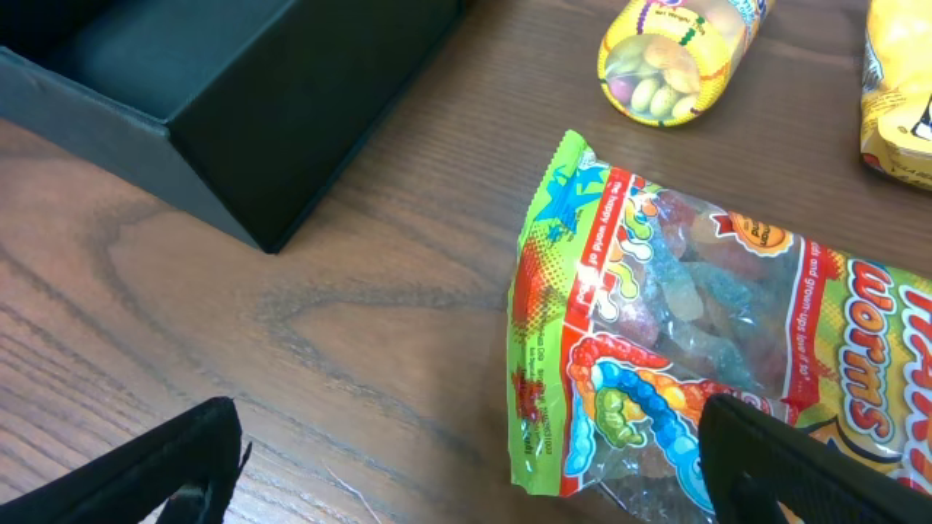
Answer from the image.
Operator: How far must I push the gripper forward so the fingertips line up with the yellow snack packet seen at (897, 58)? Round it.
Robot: 6 in.
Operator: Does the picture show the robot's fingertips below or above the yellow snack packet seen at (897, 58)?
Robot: Below.
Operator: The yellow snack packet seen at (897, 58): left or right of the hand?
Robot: Right.
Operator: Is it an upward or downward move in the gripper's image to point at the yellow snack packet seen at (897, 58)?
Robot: Up.
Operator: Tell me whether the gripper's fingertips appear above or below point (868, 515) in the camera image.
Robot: Above.
